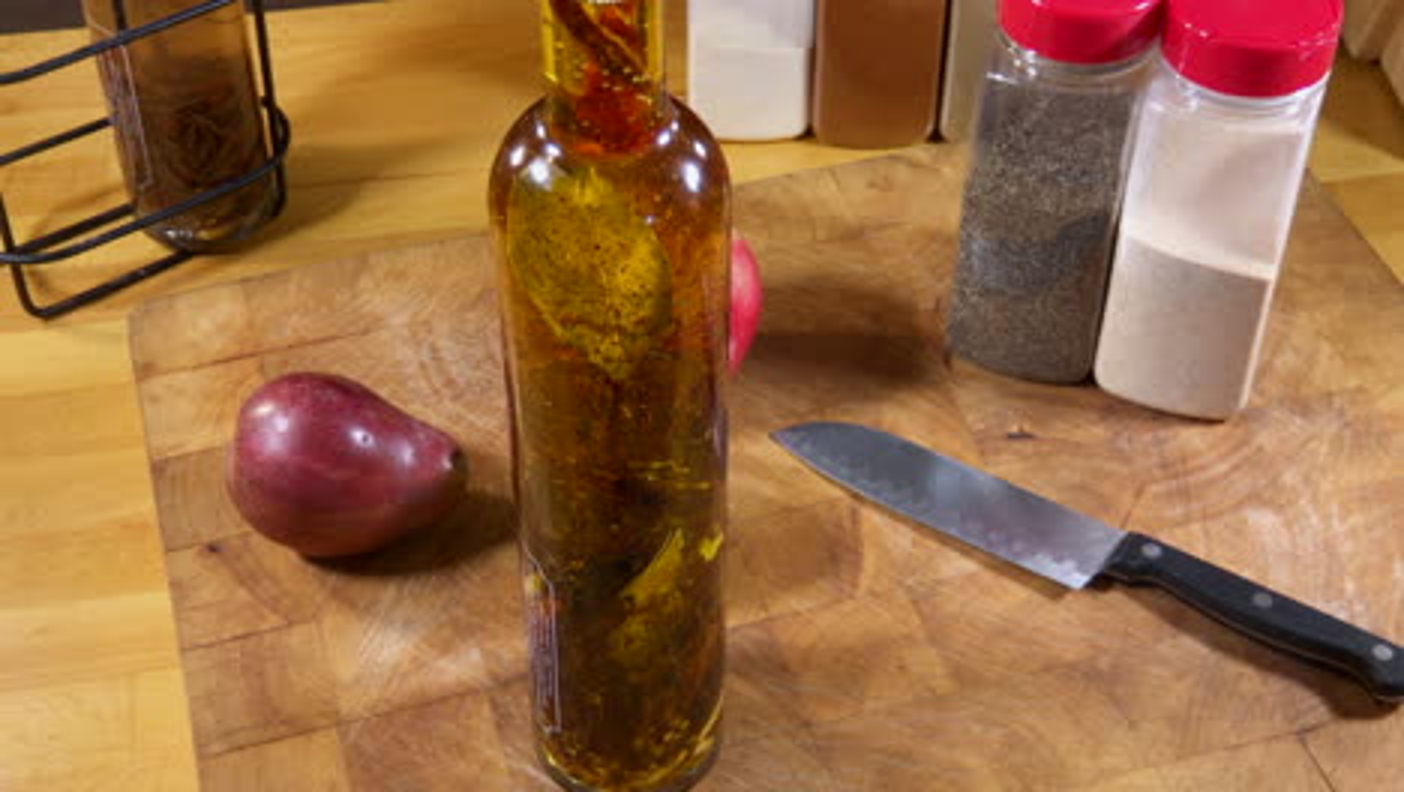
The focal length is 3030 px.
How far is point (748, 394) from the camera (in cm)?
121.6
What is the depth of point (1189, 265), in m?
1.170
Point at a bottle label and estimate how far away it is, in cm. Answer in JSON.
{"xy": [124, 112], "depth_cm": 128.6}
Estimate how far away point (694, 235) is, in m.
0.954
